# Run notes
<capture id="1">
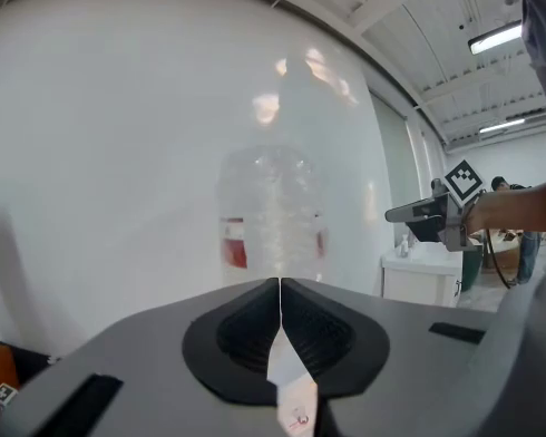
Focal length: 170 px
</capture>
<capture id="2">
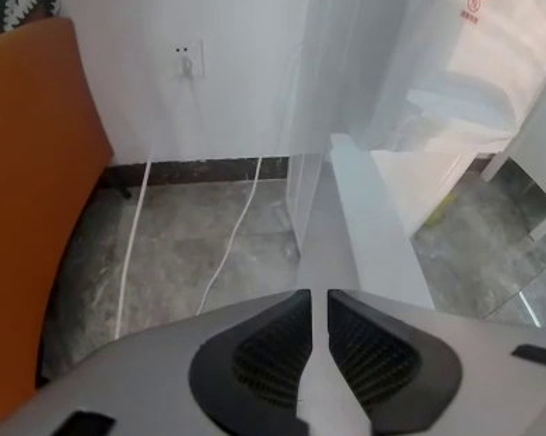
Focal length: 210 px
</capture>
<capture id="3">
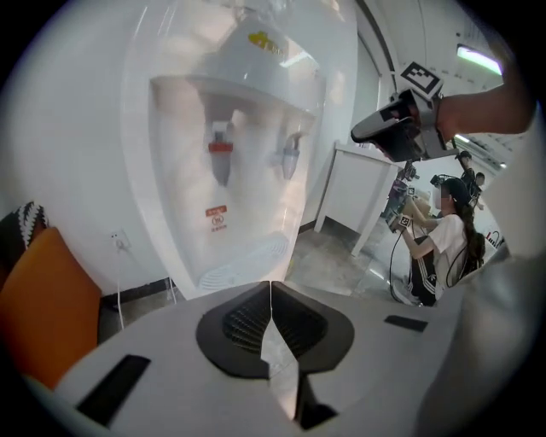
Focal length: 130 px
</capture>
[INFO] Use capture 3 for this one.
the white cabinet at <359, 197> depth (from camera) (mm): 856
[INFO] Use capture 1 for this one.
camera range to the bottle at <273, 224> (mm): 334
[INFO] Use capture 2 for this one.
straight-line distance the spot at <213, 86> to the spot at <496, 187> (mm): 1370
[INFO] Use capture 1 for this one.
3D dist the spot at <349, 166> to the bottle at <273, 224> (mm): 794
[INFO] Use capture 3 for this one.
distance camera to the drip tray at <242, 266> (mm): 246
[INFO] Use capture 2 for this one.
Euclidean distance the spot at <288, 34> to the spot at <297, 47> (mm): 39
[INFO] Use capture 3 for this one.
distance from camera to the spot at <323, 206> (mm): 1136
